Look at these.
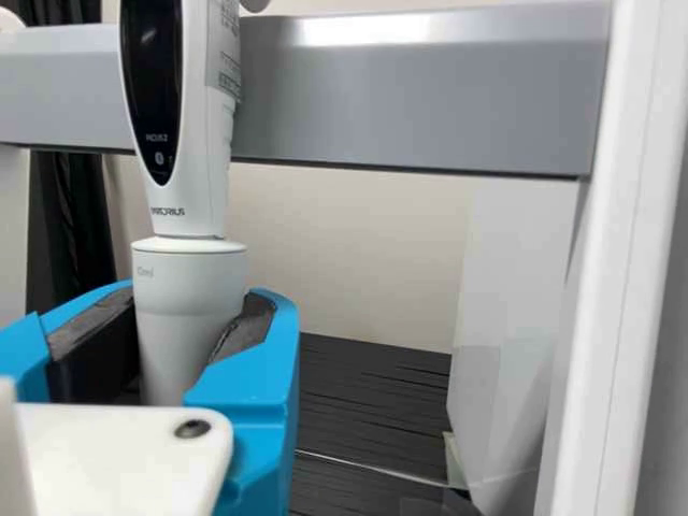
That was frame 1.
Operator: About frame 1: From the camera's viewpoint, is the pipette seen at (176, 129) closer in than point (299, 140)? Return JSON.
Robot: {"value": true}
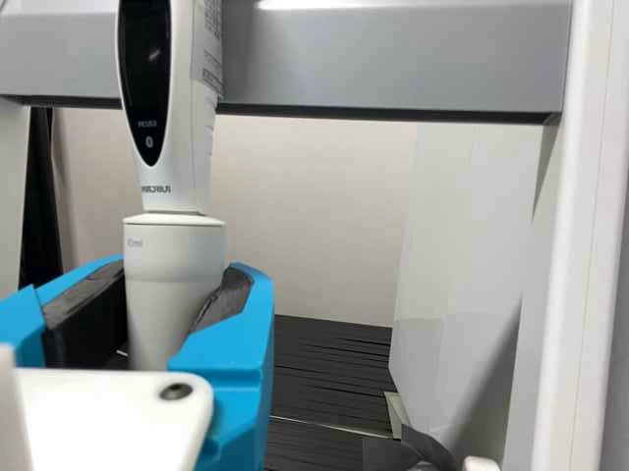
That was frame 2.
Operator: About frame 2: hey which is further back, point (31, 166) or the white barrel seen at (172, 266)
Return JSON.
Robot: {"value": "point (31, 166)"}
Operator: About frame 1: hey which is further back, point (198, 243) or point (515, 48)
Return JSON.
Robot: {"value": "point (515, 48)"}
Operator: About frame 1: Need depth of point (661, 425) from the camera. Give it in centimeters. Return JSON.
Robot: {"value_cm": 16.8}
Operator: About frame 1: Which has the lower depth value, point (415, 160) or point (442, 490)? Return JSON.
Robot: {"value": "point (415, 160)"}
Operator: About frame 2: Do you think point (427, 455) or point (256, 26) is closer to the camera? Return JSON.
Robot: {"value": "point (256, 26)"}
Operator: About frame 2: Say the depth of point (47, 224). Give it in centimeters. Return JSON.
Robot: {"value_cm": 117.0}
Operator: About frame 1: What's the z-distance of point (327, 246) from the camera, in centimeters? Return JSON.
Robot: {"value_cm": 96.3}
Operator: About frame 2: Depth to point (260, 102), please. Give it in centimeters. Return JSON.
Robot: {"value_cm": 17.9}
